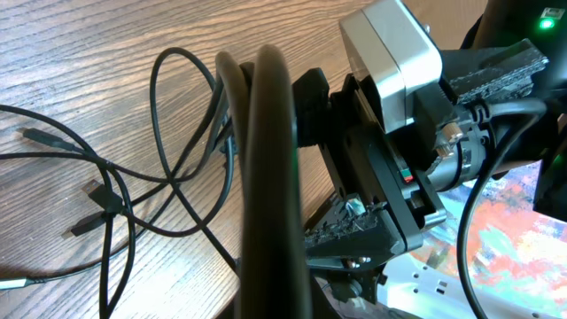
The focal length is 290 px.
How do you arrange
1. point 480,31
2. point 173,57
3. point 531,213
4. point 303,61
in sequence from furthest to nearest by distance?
point 531,213, point 303,61, point 173,57, point 480,31

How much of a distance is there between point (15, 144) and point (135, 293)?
0.193 m

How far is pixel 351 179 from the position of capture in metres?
0.180

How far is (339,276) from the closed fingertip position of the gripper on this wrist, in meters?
0.317

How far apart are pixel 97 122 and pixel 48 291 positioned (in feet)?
0.550

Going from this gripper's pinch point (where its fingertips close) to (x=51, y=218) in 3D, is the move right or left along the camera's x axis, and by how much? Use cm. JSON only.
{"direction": "left", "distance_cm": 21.9}

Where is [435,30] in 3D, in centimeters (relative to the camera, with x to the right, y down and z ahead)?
(36.3, -31.1, 68.7)

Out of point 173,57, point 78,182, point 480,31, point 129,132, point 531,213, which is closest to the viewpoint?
point 480,31

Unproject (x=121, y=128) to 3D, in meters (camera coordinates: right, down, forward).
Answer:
(-0.175, -0.033, 0.309)

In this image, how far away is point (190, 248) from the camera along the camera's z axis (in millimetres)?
368

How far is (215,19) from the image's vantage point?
1.260 feet

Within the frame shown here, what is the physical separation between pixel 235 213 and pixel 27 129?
0.249 m

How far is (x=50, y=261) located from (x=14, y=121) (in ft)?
0.434

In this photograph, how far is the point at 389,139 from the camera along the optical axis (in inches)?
5.93

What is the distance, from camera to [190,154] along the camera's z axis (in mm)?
366

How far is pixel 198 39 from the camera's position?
0.369m

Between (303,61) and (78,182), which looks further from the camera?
(303,61)

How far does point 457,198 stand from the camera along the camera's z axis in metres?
0.889

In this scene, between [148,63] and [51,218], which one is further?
[148,63]

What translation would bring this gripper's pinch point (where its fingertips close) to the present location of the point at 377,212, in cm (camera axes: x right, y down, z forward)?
(4.5, -0.9, 4.1)

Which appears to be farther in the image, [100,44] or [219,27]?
[219,27]

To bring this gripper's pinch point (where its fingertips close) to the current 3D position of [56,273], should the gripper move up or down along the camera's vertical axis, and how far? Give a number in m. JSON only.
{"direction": "down", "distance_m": 0.075}

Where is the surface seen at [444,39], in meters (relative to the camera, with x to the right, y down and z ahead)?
(0.383, -0.289, 0.684)

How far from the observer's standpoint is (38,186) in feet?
0.860

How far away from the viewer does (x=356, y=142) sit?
15.4 centimetres

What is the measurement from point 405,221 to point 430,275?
0.274 m

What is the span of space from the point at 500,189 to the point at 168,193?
0.865m
